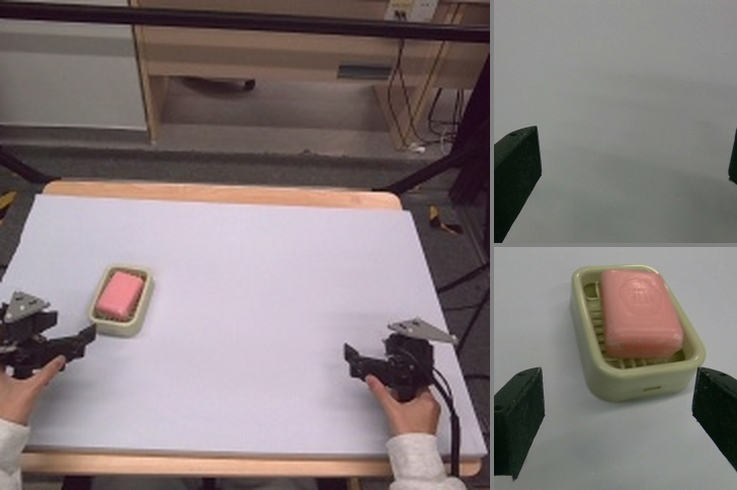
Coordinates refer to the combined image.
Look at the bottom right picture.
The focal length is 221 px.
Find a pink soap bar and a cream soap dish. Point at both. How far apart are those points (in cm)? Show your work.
Pink soap bar: pixel (639, 312), depth ≈ 15.3 cm
Cream soap dish: pixel (634, 383), depth ≈ 14.6 cm
Gap in the image plane ≈ 4.9 cm
Depth gap = 15.3 - 14.6 = 0.7 cm
Total distance = √(gap in the image plane² + depth gap²) = √(4.9² + 0.7²) = 4.9 cm
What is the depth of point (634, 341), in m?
0.15
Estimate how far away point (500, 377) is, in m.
0.17
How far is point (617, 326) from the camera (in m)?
0.15
